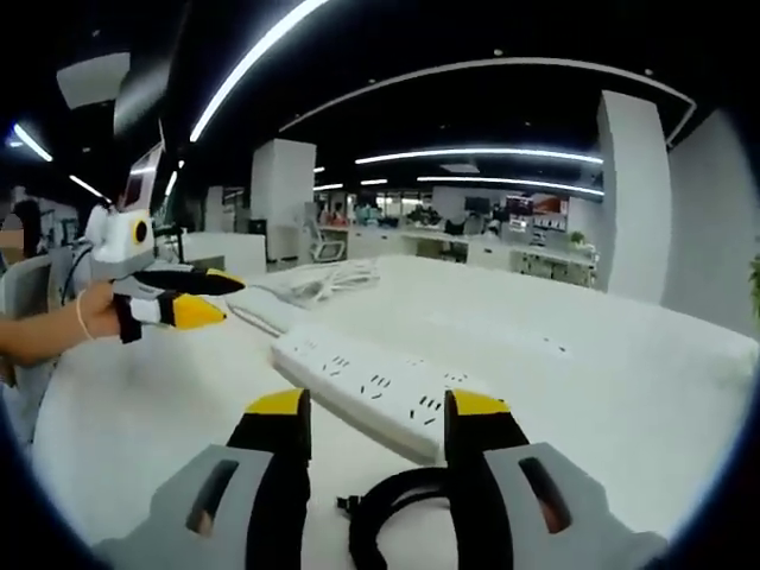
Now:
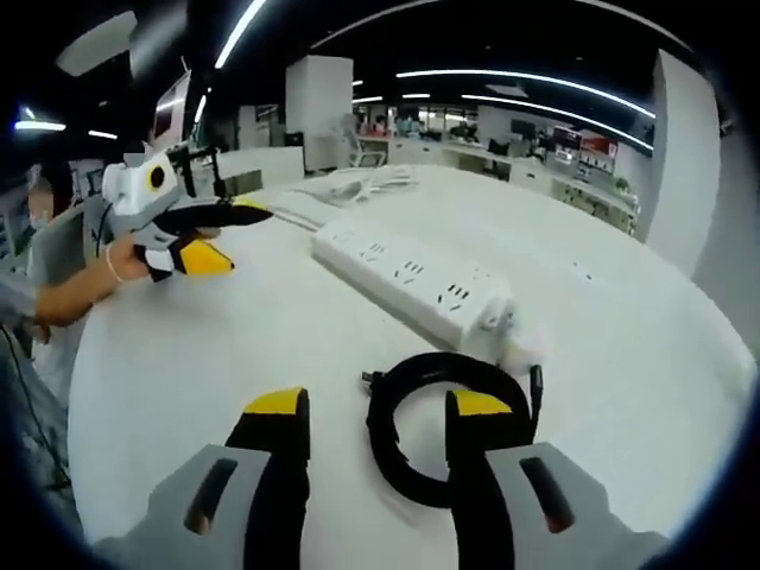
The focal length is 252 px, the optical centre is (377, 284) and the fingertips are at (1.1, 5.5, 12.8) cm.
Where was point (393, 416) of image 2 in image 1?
[377, 543]
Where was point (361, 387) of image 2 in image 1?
[338, 513]
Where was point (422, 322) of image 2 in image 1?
[395, 439]
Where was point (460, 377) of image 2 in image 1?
[443, 495]
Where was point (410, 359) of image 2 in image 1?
[387, 479]
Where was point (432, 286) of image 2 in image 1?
[403, 401]
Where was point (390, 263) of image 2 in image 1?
[354, 377]
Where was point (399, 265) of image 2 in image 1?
[365, 379]
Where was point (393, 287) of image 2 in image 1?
[361, 403]
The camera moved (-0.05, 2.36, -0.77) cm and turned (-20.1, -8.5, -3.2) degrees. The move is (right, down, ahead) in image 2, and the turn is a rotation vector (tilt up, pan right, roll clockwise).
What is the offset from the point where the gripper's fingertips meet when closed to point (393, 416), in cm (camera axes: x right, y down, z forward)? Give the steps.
In image 1: (377, 543)
Lens distortion: too large to triangulate
Depth by eye ≈ 12.1 cm
Right of the camera ≈ 0.9 cm
Down from the camera ≈ 7.1 cm
Offset = (right, down, depth) - fingertips = (0.9, 7.1, 12.1) - (1.1, 5.5, 12.8) = (-0.2, 1.6, -0.7) cm
If I closed now, would that point be between the fingertips? maybe
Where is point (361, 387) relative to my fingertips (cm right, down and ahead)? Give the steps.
In image 1: (338, 513)
Lens distortion: too large to triangulate
Depth by eye ≈ 15.0 cm
Right of the camera ≈ -1.0 cm
Down from the camera ≈ 6.6 cm
Offset = (right, down, depth) - fingertips = (-1.0, 6.6, 15.0) - (1.1, 5.5, 12.8) = (-2.1, 1.1, 2.2) cm
If I closed now, would that point be between the fingertips? no
